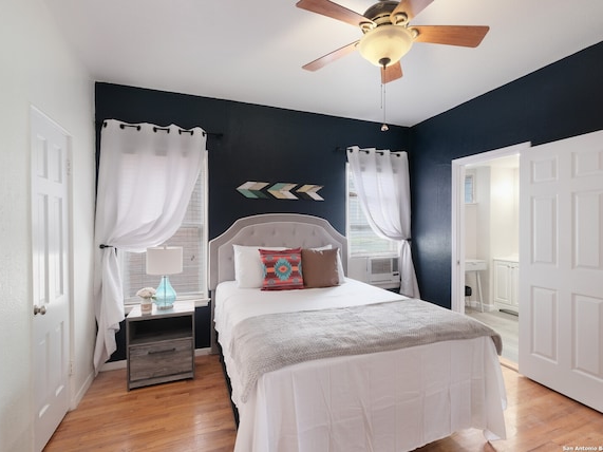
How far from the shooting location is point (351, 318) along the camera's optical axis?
6.62 ft

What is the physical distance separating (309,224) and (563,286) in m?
2.47

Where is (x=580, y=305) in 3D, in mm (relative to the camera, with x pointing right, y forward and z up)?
(2207, 2337, -630)

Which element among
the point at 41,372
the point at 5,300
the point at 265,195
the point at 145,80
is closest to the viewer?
the point at 5,300

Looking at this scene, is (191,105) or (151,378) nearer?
(151,378)

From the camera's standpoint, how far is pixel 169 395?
2.60 metres

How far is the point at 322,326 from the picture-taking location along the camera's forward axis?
1855mm

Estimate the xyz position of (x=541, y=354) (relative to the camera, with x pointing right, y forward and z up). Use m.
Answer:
(2.13, 2.63, -1.14)

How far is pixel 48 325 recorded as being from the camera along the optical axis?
2056mm

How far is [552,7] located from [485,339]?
2144 millimetres

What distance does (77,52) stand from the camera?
8.34 ft

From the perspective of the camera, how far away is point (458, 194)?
143 inches

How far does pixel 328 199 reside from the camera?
392 cm

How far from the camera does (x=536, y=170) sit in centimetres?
266

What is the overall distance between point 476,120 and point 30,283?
404cm

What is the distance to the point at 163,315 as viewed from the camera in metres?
2.78

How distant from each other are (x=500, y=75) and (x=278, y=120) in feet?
7.57

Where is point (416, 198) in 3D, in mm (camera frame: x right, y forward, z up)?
(1616, 4239, 391)

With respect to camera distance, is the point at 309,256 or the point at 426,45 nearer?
the point at 426,45

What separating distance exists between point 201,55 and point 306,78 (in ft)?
3.07

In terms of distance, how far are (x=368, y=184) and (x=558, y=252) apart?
213 cm

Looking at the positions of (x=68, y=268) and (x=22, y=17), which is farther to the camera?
(x=68, y=268)

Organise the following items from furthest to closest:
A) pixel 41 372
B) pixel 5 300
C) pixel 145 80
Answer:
pixel 145 80 → pixel 41 372 → pixel 5 300
